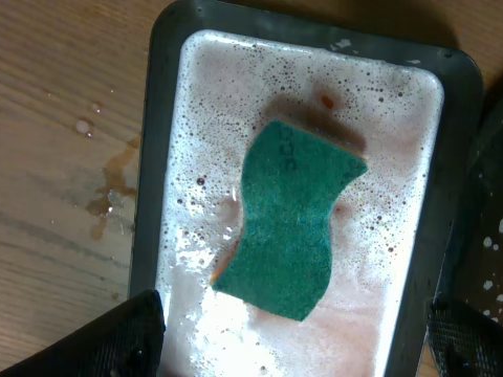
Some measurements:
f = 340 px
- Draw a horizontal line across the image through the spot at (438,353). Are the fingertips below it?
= no
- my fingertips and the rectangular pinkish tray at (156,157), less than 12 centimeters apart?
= no
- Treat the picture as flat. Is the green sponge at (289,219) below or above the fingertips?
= above
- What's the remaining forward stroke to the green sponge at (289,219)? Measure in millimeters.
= 111
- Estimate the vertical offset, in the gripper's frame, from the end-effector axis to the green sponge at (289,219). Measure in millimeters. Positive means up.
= -38
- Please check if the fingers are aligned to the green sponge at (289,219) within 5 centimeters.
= yes
